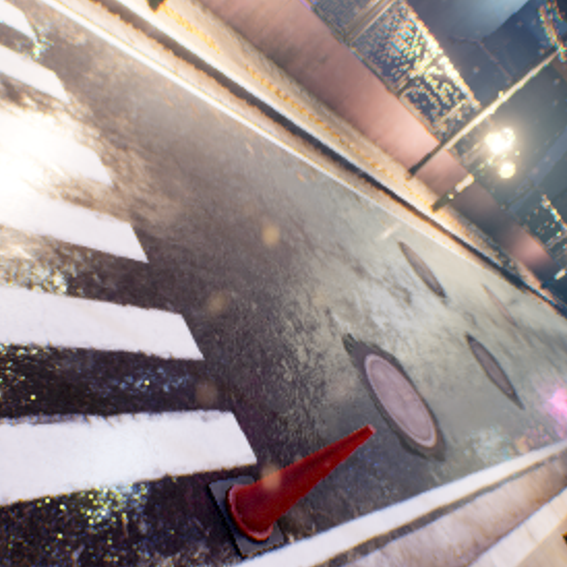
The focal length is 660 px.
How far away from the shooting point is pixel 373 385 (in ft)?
19.8

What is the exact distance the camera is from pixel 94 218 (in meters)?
4.16

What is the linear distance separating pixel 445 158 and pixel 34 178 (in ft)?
50.0

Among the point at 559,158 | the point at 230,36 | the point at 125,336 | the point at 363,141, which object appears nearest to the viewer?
the point at 125,336

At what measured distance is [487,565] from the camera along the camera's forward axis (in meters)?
4.75

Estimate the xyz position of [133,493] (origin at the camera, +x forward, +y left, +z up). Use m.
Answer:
(2.84, 0.66, -0.93)

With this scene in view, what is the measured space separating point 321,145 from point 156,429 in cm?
827

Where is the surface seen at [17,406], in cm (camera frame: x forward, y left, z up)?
(267, 109, -51)

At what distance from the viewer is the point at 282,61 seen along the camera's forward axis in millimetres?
11850

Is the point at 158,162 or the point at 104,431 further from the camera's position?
the point at 158,162

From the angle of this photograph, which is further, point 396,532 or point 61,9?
point 61,9

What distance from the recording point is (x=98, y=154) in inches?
189

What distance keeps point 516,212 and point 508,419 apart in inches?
2431

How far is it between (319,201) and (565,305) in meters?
31.8

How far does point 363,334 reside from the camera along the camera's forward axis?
678 cm

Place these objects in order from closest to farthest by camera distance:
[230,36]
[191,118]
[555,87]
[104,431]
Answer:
1. [104,431]
2. [191,118]
3. [230,36]
4. [555,87]

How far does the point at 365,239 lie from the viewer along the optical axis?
9.72m

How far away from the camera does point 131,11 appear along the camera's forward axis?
23.5ft

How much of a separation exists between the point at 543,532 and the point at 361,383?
8.14 feet

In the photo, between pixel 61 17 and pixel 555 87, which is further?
pixel 555 87

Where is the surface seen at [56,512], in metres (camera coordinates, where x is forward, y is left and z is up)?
(2.46, 0.87, -0.89)

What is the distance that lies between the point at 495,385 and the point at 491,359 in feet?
3.95

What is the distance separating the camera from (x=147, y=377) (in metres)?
3.48
